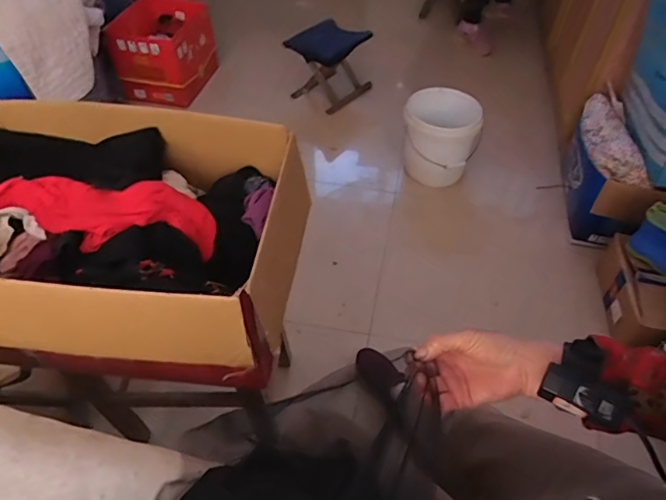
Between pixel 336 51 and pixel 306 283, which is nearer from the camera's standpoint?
pixel 306 283

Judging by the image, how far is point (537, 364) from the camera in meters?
0.445

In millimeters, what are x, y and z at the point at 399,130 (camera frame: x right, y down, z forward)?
(259, -462, 1860)

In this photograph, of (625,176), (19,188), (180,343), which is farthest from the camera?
(625,176)

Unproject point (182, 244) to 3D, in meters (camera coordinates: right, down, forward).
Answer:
(-0.200, -0.008, 0.671)

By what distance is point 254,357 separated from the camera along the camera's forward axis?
618 mm

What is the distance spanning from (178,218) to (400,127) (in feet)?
4.328

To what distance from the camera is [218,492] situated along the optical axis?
44.1cm

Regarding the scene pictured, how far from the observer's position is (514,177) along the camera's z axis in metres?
1.704

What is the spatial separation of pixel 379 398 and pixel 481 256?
0.856 metres

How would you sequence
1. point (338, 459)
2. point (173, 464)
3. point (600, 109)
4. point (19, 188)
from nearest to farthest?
point (338, 459) → point (173, 464) → point (19, 188) → point (600, 109)

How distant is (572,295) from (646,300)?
60.2 centimetres

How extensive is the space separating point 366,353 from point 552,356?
2.476ft

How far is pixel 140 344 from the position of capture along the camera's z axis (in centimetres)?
62.2

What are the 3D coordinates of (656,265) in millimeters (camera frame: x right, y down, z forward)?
(828, 39, 1176)

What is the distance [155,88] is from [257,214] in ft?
4.487

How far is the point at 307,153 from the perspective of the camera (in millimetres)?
2043

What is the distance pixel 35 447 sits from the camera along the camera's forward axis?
0.533 metres

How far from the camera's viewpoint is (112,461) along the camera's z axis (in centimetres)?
52.8

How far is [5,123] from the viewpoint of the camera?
77.3 centimetres

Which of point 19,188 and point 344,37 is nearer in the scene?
point 19,188

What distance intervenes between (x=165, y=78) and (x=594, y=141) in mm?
1470

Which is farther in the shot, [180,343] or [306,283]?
[306,283]
